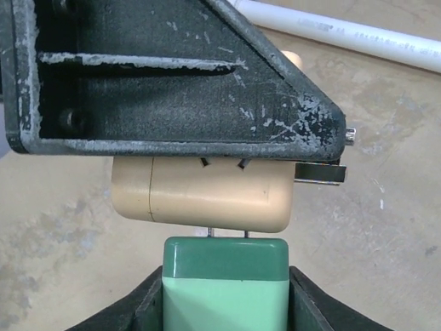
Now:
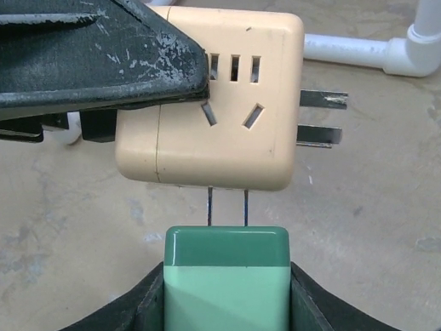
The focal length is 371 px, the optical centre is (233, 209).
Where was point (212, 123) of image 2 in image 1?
moved
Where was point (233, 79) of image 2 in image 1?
moved
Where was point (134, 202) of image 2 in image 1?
hidden
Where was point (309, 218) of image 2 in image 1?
[373, 247]
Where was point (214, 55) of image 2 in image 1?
moved
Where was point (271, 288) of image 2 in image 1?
moved
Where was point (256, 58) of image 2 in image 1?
moved
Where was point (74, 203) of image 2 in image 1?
hidden
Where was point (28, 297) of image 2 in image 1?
[77, 271]
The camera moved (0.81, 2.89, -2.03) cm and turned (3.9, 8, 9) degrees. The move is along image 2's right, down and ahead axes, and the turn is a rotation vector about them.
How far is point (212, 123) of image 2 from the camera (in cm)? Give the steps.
In image 1: it moved, so can't triangulate
Depth: about 12.1 cm
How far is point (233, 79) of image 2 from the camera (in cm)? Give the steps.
In image 1: it moved, so can't triangulate
Depth: about 12.2 cm
